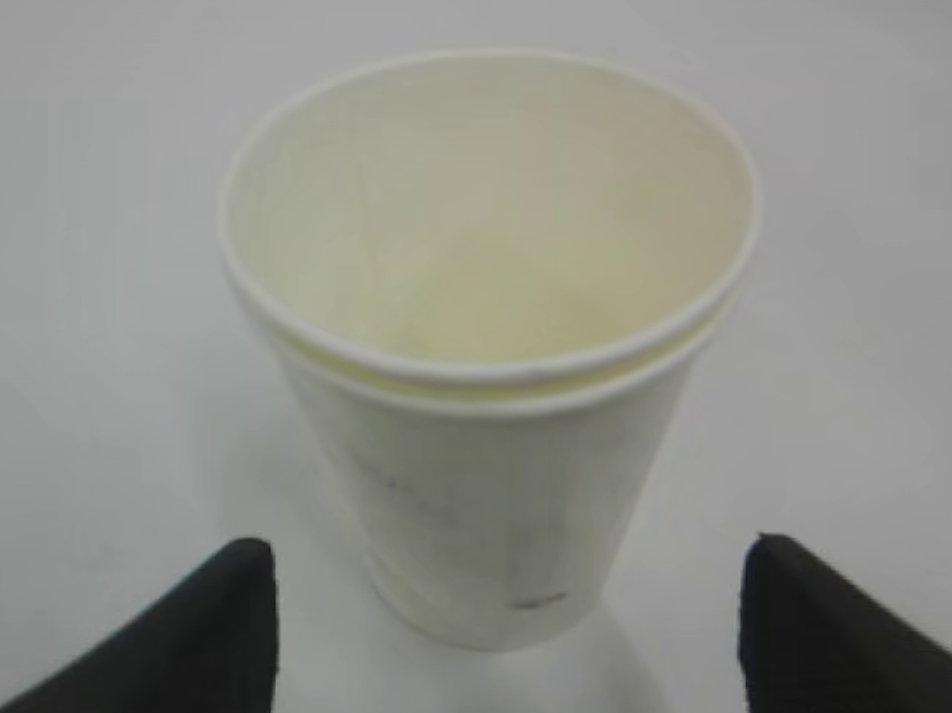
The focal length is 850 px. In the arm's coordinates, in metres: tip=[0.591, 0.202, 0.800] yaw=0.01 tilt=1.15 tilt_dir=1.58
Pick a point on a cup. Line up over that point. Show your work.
Cup: at (486, 248)
Going straight down, the gripper lands at: (508, 600)
Offset right in the image ~ -0.004 m
Offset up in the image ~ 0.070 m
Image right, in the arm's axes = (cos(yaw), sin(yaw)) = (cos(0.01), sin(0.01)) = (1.000, 0.010)
Image up, in the arm's axes = (-sin(yaw), cos(yaw)) = (-0.010, 1.000)
Move = offset right * image right + offset up * image up = -0.004 * (1.000, 0.010) + 0.070 * (-0.010, 1.000) = (-0.005, 0.070) m
Target = tip + move = (0.591, 0.202) + (-0.005, 0.070) = (0.586, 0.272) m
Distance to move = sqrt((-0.005)**2 + 0.070**2) = 0.070 m
Lined up already (within 0.02 m)? 0.070 >= 0.02, so no
